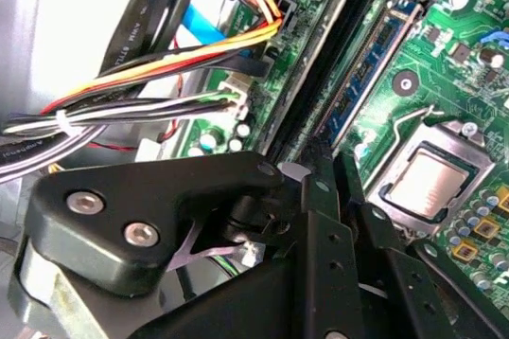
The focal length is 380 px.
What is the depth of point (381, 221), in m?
0.127
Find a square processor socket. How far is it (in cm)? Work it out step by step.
Location: (419, 193)
Endpoints: (411, 211), (445, 160)
Size in the image = sqrt((445 - 411)**2 + (211 - 160)**2) = 61 px
True size ~ 3.2 cm
Depth = focal length * true size / size in the image = 380 * 3.2 / 61 = 19.9 cm
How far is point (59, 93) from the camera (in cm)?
19.5
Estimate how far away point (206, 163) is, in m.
0.105
